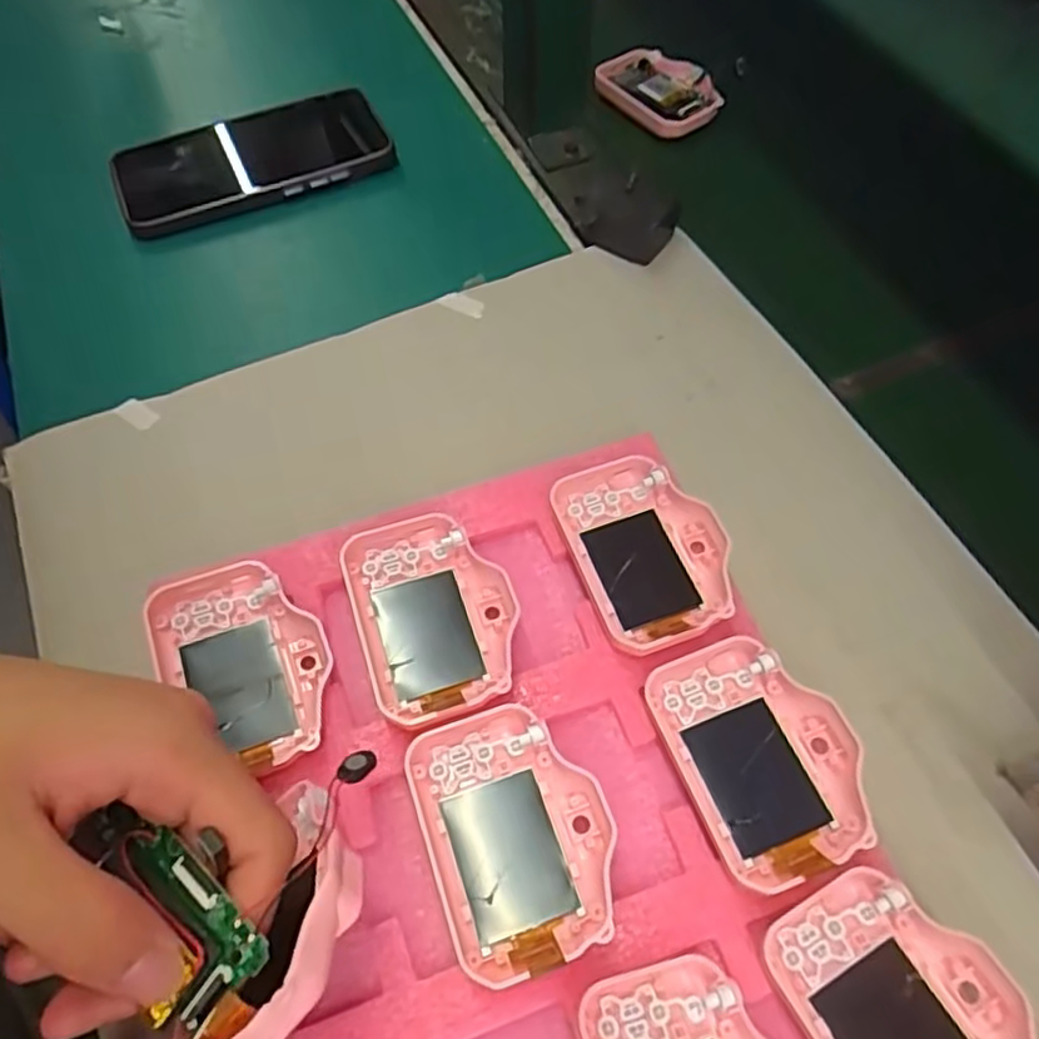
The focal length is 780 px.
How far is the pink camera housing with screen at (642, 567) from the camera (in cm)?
32.6
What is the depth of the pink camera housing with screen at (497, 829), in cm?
27.1
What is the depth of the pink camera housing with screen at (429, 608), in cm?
31.1
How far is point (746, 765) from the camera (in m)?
0.27
